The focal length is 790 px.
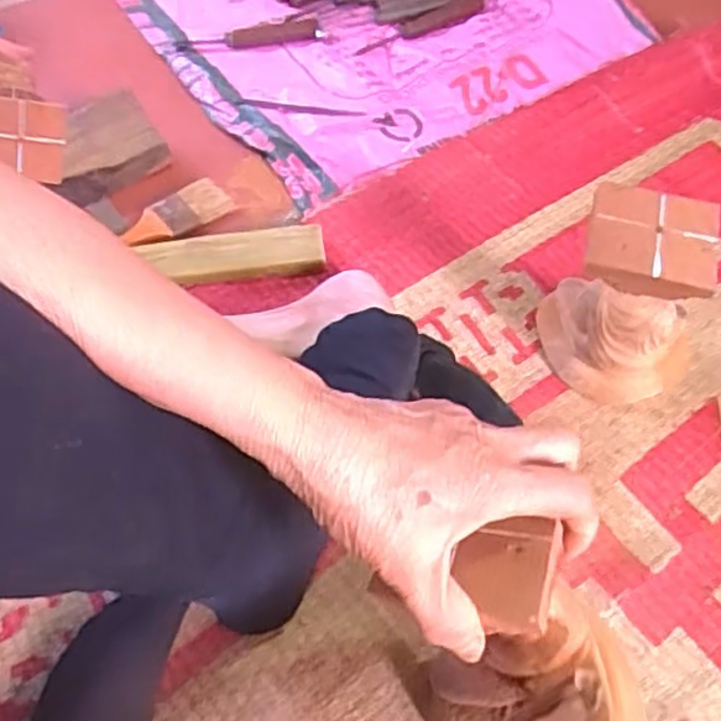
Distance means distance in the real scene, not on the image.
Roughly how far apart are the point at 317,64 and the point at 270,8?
0.141m

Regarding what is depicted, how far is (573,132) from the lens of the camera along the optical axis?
0.743m

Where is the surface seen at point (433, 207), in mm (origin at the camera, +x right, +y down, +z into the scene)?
(67, -141, 708)

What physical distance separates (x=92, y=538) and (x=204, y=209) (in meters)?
0.466

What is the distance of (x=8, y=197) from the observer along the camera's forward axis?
29.8 centimetres

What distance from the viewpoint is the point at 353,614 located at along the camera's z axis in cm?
53.0

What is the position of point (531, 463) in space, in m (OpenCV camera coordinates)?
(0.076, 0.045, 0.352)

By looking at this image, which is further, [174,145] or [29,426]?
[174,145]

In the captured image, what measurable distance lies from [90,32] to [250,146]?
27.5 cm

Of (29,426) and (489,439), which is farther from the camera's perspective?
(489,439)

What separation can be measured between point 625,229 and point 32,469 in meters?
0.355

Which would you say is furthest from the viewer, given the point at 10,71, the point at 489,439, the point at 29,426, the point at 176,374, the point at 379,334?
the point at 10,71

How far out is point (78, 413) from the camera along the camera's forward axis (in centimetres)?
28.6

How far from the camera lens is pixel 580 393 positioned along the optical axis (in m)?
0.601

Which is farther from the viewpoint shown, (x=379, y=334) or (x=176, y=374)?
(x=379, y=334)

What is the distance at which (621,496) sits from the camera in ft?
1.822

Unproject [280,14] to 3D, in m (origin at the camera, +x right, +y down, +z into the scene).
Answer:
(-0.093, -0.404, 0.899)

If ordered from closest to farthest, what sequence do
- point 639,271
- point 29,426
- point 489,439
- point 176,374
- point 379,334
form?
1. point 29,426
2. point 176,374
3. point 489,439
4. point 639,271
5. point 379,334

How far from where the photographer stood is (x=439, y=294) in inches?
26.08

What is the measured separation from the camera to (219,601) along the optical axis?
443 mm

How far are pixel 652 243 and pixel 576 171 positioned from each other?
10.75 inches

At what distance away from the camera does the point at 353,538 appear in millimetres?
328

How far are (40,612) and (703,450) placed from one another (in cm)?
46.5
